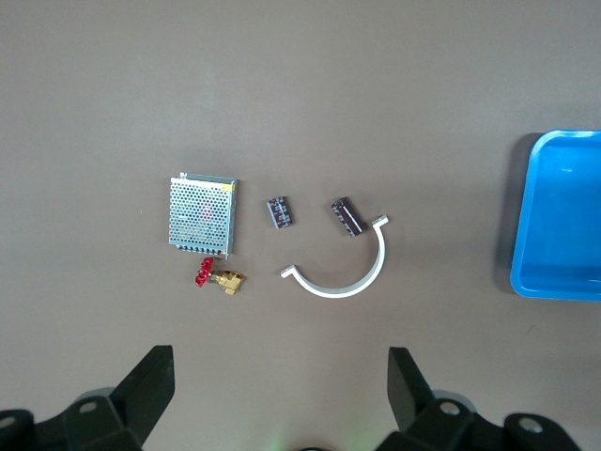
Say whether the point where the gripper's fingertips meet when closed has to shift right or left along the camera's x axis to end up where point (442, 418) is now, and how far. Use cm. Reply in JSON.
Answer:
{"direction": "right", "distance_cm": 4.9}

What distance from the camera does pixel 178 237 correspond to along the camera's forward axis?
1.960 feet

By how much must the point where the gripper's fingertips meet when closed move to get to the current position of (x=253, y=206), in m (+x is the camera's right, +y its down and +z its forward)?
(-0.074, -0.101, 0.448)

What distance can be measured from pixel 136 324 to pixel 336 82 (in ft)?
1.814

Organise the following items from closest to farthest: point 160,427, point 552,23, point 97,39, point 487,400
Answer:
point 552,23
point 97,39
point 487,400
point 160,427

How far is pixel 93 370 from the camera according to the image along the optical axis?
2.288 feet

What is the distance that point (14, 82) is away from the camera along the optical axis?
23.26 inches

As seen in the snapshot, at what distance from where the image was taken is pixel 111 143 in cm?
60.3

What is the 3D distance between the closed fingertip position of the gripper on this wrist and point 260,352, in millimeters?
535

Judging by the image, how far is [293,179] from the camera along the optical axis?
599 millimetres

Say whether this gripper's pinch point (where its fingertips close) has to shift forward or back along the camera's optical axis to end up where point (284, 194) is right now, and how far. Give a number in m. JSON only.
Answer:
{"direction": "forward", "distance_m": 0.441}

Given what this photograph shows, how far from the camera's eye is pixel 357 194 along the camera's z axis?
1.961ft

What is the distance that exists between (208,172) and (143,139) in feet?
0.392

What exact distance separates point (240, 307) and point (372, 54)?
472 millimetres

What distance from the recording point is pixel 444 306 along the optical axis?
24.81 inches

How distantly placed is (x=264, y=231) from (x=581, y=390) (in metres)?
0.634

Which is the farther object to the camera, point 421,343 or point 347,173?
point 421,343

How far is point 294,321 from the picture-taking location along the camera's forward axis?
0.652 metres

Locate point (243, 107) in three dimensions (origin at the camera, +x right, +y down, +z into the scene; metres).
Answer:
(-0.095, -0.194, 0.579)

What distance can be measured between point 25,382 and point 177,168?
535mm

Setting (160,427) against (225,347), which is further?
(160,427)

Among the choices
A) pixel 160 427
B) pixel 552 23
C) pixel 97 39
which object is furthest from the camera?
pixel 160 427

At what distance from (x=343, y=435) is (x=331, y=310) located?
0.851 ft

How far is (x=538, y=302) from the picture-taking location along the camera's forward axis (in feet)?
2.031

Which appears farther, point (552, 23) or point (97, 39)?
point (97, 39)

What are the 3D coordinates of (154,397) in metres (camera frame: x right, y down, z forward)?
(-0.054, 0.062, 0.132)

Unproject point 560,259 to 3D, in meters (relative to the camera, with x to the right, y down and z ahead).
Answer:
(0.426, 0.050, 0.599)
